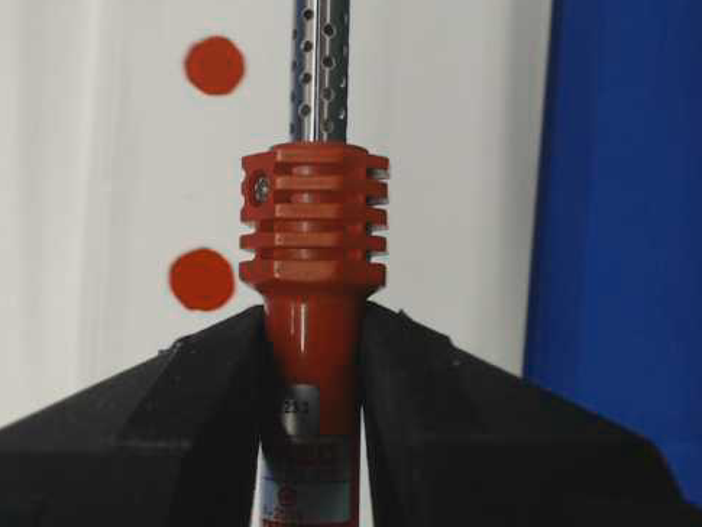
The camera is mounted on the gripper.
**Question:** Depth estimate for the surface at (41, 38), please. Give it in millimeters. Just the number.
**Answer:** 269

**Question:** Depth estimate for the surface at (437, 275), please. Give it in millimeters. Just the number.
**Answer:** 308

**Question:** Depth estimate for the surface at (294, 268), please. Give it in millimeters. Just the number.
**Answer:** 143

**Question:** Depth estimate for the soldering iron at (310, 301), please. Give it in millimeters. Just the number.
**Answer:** 146

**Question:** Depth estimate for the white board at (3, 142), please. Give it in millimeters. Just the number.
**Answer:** 269

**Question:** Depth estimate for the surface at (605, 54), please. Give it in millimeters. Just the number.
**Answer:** 318

